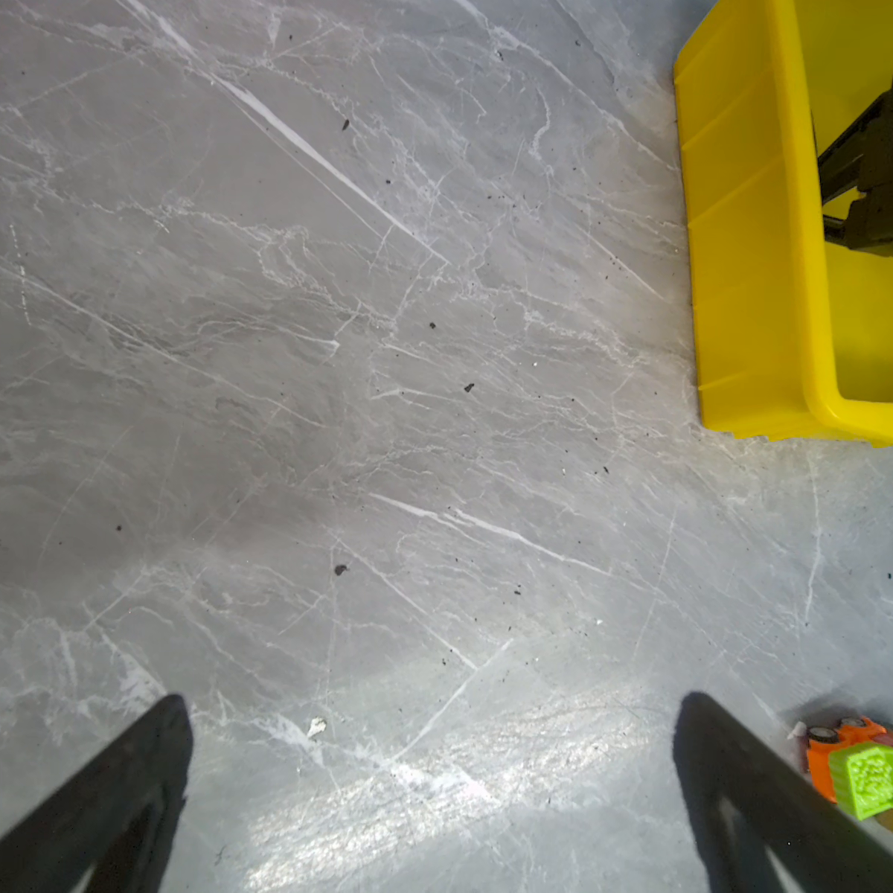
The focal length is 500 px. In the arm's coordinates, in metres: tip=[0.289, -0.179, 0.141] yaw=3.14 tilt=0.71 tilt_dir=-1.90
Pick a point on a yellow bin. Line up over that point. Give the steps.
Yellow bin: pixel (859, 345)
Spot straight below the gripper: (366, 624)
Error right in the picture ≈ 0.294 m
Error up in the picture ≈ 0.142 m
Picture right, in the arm's axes = (cos(yaw), sin(yaw)) = (cos(3.14), sin(3.14)) = (-1.000, 0.002)
Picture up, in the arm's axes = (-sin(yaw), cos(yaw)) = (-0.002, -1.000)
Move = error right * picture right + error up * picture up = 0.294 * (-1.000, 0.002) + 0.142 * (-0.002, -1.000) = (-0.294, -0.141) m
Goal = tip + move = (0.289, -0.179) + (-0.294, -0.141) = (-0.005, -0.320) m
Length of the move = sqrt((-0.294)^2 + (-0.141)^2) = 0.326 m
Lined up already (within 0.02 m)? 0.326 >= 0.02, so no
